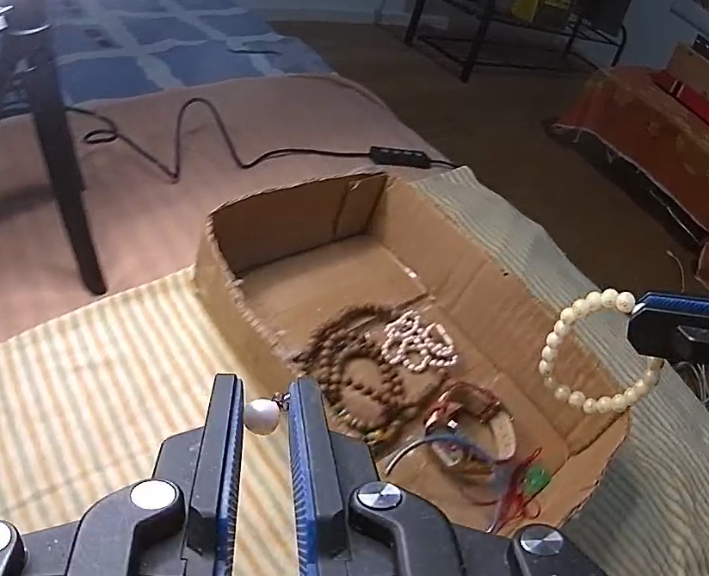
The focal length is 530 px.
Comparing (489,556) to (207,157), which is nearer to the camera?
(489,556)

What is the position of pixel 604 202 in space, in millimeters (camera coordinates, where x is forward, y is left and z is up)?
(1436, -750, 237)

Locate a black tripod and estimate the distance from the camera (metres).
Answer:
(58, 149), 0.272 metres

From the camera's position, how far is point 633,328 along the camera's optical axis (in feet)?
0.570

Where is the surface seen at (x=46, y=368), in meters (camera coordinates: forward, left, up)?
(0.265, 0.175, -0.049)

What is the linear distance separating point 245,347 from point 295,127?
0.323 metres

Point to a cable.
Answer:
(233, 145)

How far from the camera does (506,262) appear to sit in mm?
464

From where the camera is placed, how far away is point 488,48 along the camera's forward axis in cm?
216.6

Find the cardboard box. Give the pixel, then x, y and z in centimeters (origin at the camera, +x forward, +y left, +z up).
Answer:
(399, 221), at (40.8, -3.5, 5.1)

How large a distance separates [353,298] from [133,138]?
0.863ft

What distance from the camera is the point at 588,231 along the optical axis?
50.61 inches

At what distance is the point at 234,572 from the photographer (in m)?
0.227

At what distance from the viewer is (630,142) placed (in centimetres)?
148.3

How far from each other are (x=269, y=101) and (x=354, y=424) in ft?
1.339

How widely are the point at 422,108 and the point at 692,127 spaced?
89.3 cm

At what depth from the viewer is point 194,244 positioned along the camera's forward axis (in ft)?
1.242

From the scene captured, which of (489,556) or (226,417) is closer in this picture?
(489,556)

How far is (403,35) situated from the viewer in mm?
2010

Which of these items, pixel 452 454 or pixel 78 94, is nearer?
pixel 452 454
